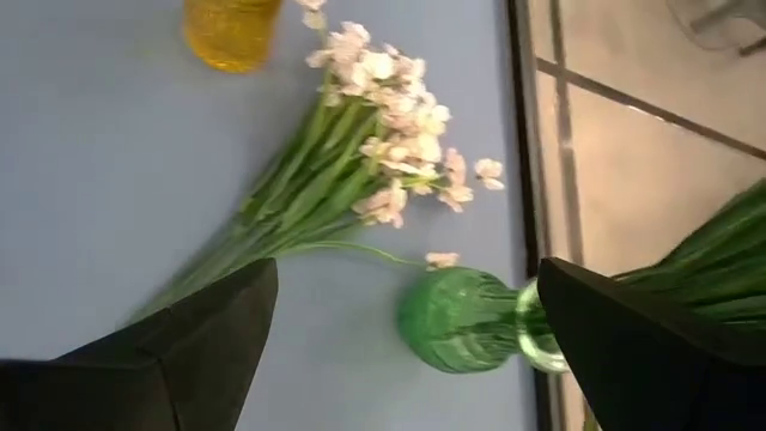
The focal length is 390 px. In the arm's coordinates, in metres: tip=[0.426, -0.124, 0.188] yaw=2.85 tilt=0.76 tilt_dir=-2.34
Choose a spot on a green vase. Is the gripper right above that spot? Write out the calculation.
Green vase: at (472, 322)
Going straight down, the gripper lands at: (287, 309)
Offset right in the picture ≈ 0.096 m
Offset up in the picture ≈ -0.009 m
Picture right, in the arm's axes = (cos(yaw), sin(yaw)) = (cos(2.85), sin(2.85)) = (-0.958, 0.287)
Picture up, in the arm's axes = (-sin(yaw), cos(yaw)) = (-0.287, -0.958)
Move = offset right × picture right + offset up × picture up = 0.096 × (-0.958, 0.287) + (-0.009) × (-0.287, -0.958) = (-0.089, 0.036) m
Goal = tip + move = (0.426, -0.124) + (-0.089, 0.036) = (0.337, -0.088) m
Length of the move = √((-0.089)² + 0.036²) = 0.096 m
Lined up (within 0.02 m)? 0.096 ≥ 0.02, so no
